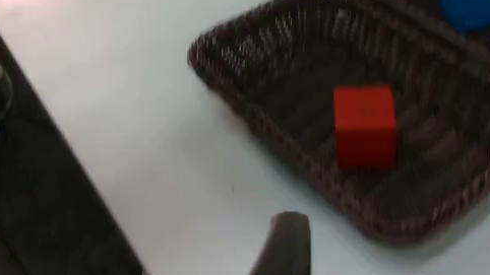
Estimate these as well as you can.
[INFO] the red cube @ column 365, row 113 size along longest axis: 2.7 in.
